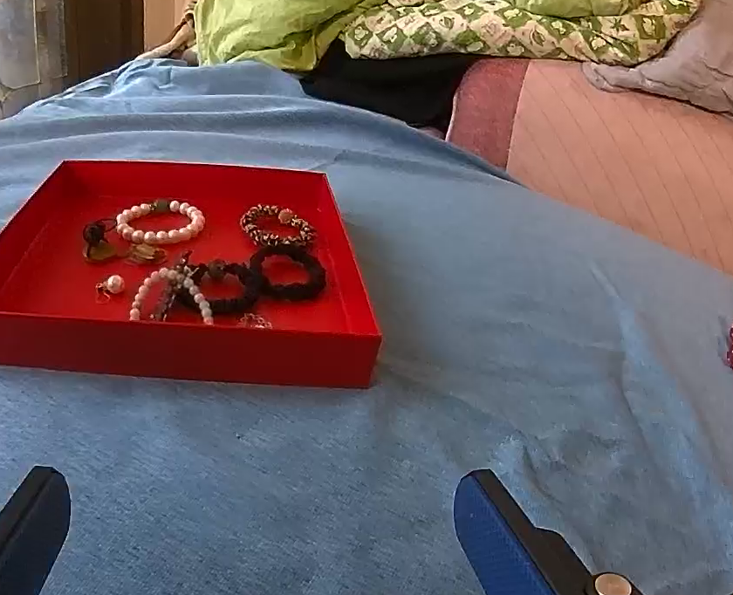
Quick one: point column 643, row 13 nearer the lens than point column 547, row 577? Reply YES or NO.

NO

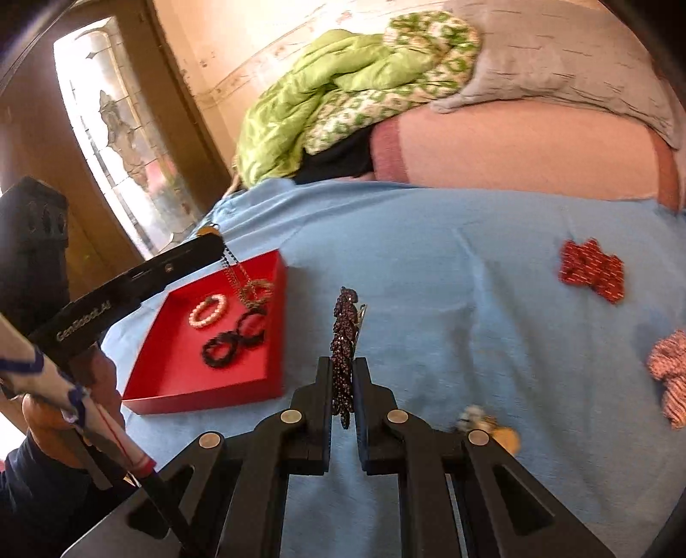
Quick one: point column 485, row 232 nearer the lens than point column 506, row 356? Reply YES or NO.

NO

